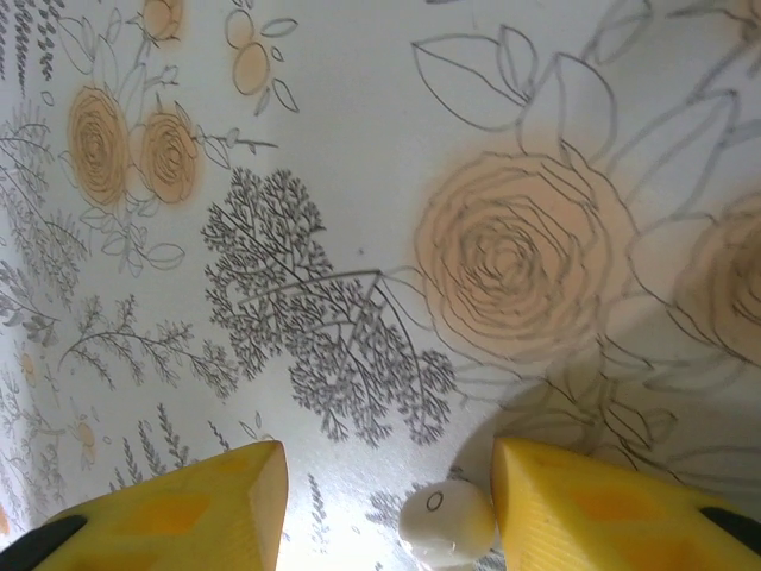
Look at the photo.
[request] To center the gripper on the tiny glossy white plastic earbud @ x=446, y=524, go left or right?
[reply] Should be right.
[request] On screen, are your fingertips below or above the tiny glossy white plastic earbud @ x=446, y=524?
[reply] In the shot, the fingertips are above the tiny glossy white plastic earbud @ x=446, y=524.
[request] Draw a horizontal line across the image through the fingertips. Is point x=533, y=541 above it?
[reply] No.
